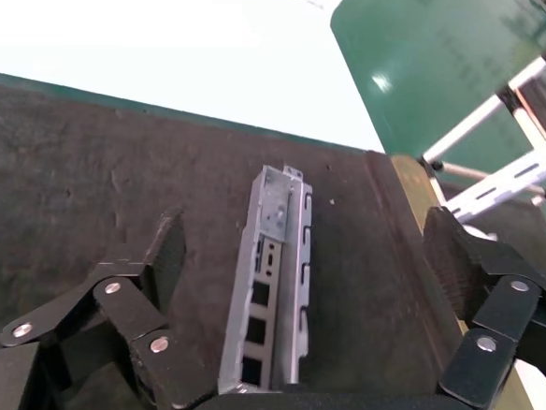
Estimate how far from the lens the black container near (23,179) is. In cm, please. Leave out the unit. 19.0
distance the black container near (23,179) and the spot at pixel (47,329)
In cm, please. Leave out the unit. 11.9
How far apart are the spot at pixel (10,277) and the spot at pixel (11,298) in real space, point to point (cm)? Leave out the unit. 0.9
